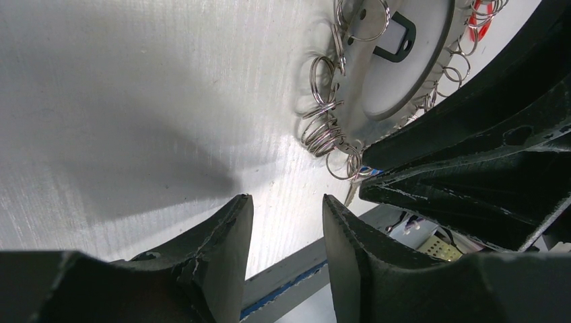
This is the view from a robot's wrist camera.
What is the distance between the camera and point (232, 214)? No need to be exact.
0.11 metres
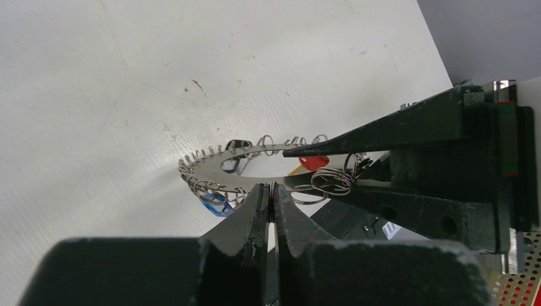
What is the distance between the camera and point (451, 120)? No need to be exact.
0.11 metres
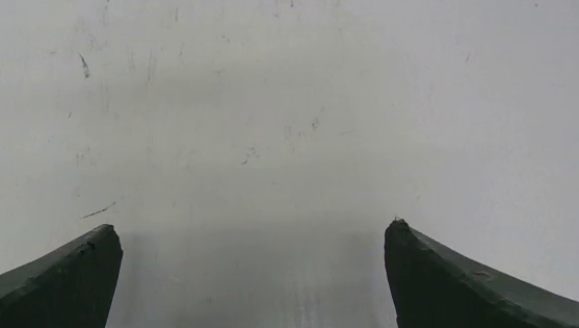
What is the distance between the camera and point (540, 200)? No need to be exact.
0.18 metres
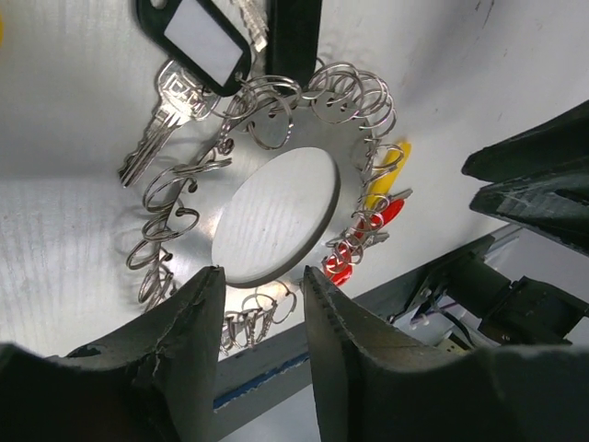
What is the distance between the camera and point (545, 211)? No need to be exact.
0.21 metres
